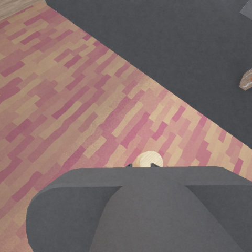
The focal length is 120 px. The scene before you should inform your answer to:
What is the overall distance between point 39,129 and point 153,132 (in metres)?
0.24

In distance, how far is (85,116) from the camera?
26.1 centimetres

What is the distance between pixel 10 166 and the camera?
224 millimetres

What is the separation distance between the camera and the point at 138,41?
1.19 meters

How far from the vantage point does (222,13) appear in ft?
4.82

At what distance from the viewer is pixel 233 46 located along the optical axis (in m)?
1.30

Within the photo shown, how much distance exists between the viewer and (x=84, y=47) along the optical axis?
0.32 metres

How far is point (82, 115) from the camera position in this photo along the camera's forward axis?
0.26 m

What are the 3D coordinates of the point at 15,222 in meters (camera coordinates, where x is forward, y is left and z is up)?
(0.200, 0.177, -0.156)

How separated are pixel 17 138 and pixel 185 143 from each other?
1.134ft

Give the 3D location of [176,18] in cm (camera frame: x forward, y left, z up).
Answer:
(134.7, -60.8, 128.0)

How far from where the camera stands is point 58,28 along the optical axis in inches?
12.87

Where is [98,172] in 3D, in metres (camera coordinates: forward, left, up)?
(0.079, 0.018, -0.031)

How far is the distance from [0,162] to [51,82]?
0.18m

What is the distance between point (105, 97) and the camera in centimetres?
27.8
